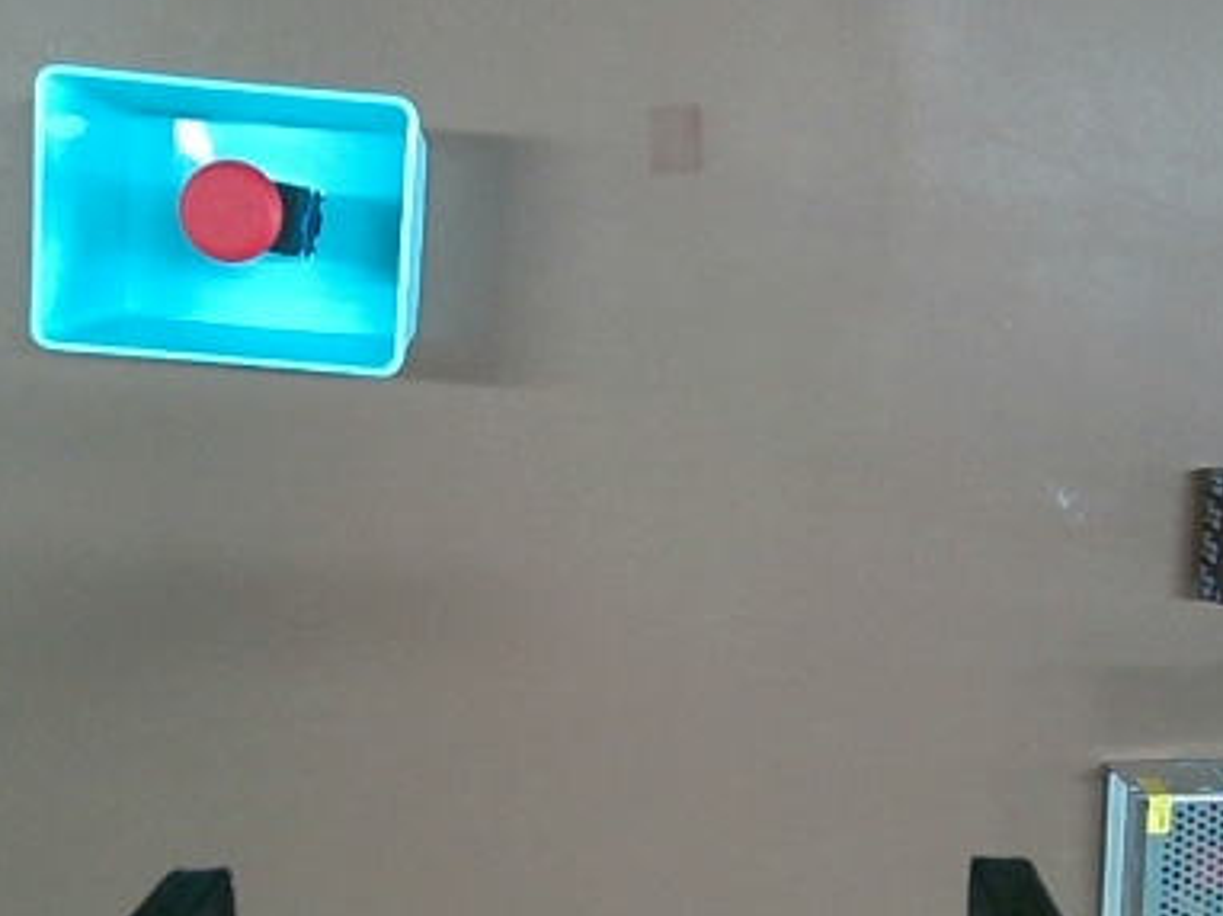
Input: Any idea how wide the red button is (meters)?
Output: 0.038 m
